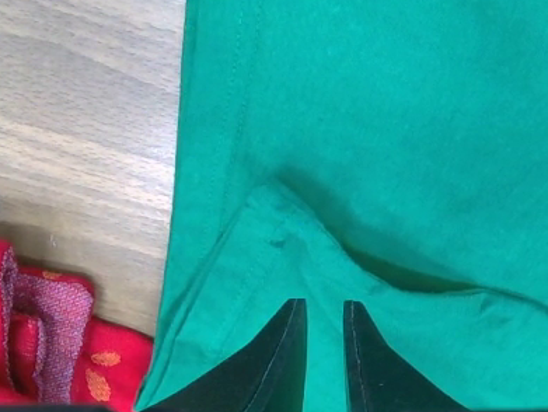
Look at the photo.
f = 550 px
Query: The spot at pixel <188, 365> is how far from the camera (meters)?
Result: 0.24 meters
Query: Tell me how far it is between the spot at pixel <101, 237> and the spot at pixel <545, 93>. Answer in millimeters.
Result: 185 millimeters
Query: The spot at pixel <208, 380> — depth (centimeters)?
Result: 9 centimeters
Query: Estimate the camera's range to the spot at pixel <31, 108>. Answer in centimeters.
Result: 23 centimeters
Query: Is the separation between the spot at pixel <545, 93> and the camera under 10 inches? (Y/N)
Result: Y
